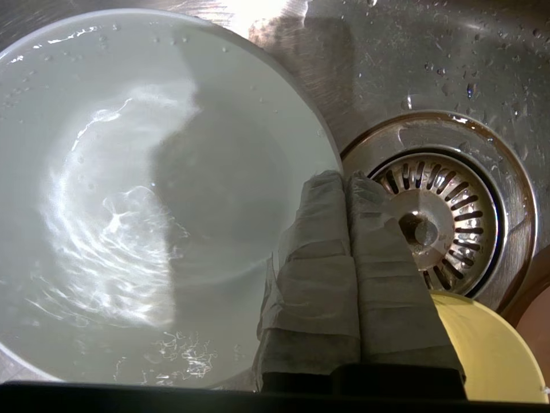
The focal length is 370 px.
Q1. Estimate depth: the drain strainer at column 442, row 212.
A. 9.2 cm
B. 18.7 cm
C. 38.1 cm
D. 77.7 cm
A1. B.

Q2. Distance of the white bowl at column 110, row 195 from camera < 10 cm?
A. No
B. Yes
A2. A.

Q3. How much distance separates the camera from the surface at column 244, row 213?
A. 34.0 cm
B. 129.7 cm
C. 66.4 cm
D. 17.4 cm
A3. D.

